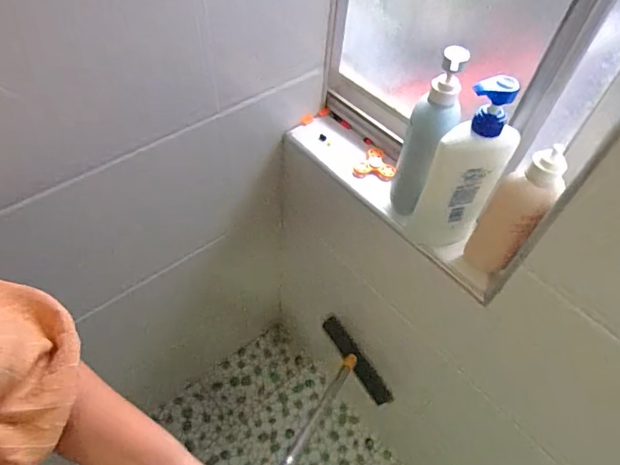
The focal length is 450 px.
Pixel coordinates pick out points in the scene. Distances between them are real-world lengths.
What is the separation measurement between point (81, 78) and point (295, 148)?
1.306ft

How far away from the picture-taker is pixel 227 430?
1237 millimetres

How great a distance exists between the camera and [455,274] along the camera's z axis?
679 mm

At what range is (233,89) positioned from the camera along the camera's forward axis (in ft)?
2.259

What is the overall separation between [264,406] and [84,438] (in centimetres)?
98.1

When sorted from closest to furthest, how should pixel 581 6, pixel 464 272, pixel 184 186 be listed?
pixel 581 6
pixel 464 272
pixel 184 186

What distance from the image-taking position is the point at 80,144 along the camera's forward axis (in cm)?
58.9

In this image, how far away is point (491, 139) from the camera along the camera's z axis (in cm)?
53.9

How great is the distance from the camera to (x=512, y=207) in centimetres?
55.9

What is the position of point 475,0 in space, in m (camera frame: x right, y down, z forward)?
(0.327, -0.459, 0.895)

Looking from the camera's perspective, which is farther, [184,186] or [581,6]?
[184,186]

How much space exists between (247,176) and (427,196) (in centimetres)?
37.9

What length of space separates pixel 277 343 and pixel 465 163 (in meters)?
0.980

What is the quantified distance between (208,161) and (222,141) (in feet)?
0.150

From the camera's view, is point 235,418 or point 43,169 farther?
point 235,418

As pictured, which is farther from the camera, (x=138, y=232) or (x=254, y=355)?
(x=254, y=355)

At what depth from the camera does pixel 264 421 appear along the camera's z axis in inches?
49.93

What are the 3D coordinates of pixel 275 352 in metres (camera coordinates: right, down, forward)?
(-0.106, 0.367, 1.382)

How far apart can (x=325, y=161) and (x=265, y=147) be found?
0.128 m

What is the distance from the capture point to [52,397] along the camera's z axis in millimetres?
333

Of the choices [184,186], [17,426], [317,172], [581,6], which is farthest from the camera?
[317,172]

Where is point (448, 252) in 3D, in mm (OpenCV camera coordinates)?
(207, 29, 683)

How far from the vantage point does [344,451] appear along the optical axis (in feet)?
4.059
